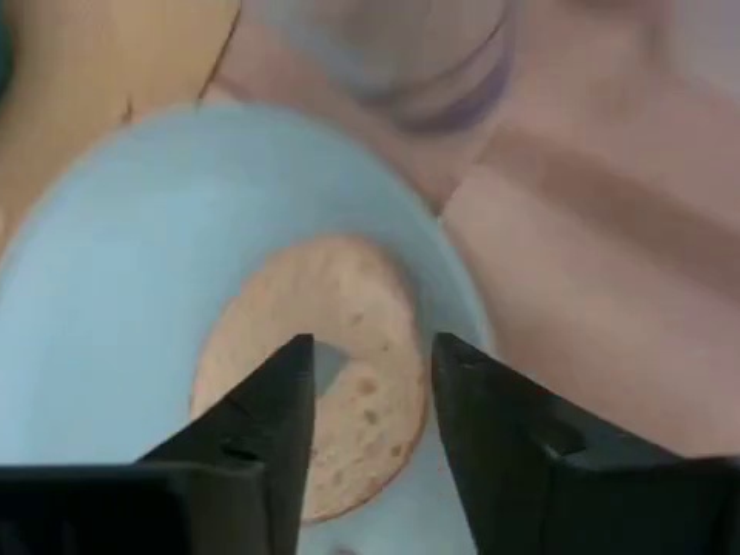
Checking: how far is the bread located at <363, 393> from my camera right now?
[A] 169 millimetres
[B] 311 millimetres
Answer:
A
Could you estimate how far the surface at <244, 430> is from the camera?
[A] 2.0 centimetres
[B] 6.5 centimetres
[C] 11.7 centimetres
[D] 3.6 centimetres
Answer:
B
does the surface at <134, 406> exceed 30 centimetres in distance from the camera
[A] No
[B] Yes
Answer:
A
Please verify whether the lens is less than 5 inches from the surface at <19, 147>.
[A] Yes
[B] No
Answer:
B
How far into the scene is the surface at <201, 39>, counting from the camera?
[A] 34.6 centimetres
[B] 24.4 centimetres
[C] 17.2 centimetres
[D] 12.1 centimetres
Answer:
B
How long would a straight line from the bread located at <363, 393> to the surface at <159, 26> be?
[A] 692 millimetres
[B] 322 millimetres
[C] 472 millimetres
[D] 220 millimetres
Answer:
D
